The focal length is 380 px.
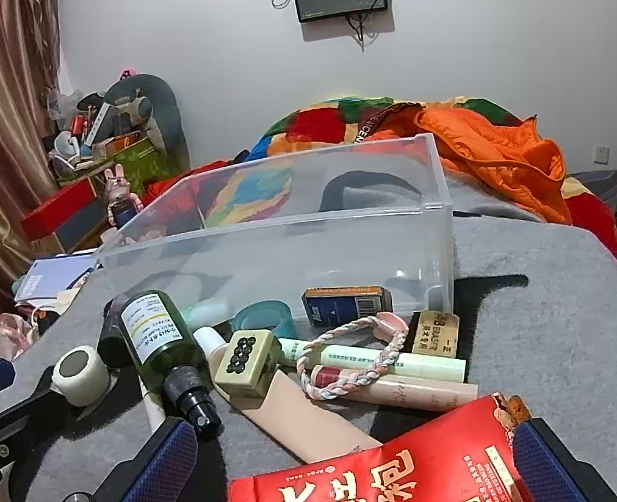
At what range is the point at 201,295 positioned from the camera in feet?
0.844

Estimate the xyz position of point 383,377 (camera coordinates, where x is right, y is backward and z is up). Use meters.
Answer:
(0.036, -0.171, -0.060)

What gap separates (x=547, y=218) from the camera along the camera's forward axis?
458 millimetres

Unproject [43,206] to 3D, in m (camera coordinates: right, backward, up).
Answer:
(-0.928, -1.077, 0.198)

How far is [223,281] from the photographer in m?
0.244

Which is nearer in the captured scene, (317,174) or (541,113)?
(317,174)

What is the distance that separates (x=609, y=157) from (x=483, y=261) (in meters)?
1.944

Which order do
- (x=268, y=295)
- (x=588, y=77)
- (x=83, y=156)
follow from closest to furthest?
(x=268, y=295) → (x=588, y=77) → (x=83, y=156)

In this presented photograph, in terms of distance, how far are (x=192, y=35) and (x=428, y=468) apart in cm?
207.6

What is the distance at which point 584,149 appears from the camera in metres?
1.503

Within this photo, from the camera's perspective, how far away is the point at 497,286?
223mm

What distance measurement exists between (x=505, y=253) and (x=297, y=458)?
0.203m

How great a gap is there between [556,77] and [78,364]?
1.964m

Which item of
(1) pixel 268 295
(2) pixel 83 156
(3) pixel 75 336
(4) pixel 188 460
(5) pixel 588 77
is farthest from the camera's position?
(2) pixel 83 156

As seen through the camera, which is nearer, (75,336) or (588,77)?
(75,336)

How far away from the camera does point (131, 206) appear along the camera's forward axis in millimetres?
1213

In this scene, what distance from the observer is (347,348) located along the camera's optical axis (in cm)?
19.4

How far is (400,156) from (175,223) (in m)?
0.225

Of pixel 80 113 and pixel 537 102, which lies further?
pixel 80 113

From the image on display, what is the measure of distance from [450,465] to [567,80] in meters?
1.921

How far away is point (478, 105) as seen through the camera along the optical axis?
874mm

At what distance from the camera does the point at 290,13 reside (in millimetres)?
1542

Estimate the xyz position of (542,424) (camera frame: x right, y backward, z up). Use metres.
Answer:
(0.067, -0.084, -0.047)
